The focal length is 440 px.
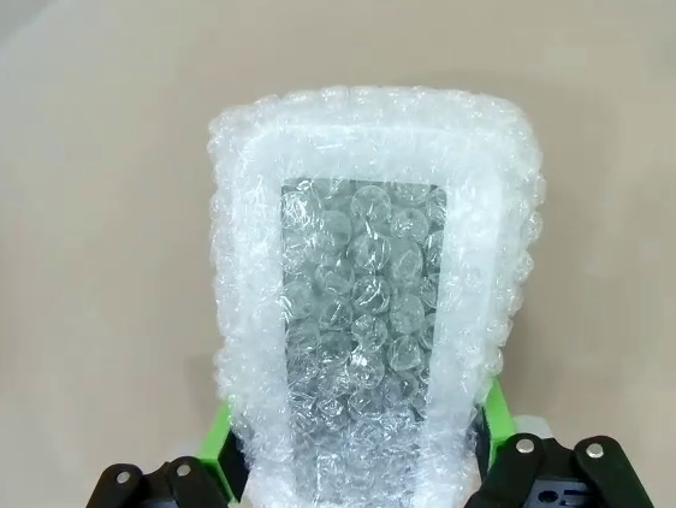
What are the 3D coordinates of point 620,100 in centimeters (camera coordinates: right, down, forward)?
(12.0, -6.7, 15.2)

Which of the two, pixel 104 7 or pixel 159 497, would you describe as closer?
pixel 159 497

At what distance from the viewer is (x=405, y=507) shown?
4.80 inches

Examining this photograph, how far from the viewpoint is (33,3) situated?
0.574 ft

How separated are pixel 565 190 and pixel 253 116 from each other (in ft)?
0.419

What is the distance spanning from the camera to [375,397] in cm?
11.2

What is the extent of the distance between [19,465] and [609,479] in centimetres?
32.8

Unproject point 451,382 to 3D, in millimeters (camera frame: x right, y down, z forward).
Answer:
(30, 33, 108)

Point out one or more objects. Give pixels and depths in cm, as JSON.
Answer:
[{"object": "wrapping", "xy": [371, 308], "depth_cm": 10.6}]

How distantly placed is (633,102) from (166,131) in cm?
20.4

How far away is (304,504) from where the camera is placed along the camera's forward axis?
125 mm

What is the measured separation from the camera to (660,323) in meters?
0.162

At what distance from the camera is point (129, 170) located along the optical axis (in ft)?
0.590

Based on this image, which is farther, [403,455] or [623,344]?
[623,344]

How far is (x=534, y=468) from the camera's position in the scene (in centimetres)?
8.3

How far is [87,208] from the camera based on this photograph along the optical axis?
0.185 metres

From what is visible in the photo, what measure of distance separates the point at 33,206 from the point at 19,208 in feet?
0.038

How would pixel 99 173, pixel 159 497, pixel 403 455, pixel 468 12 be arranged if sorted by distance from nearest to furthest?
1. pixel 159 497
2. pixel 403 455
3. pixel 468 12
4. pixel 99 173
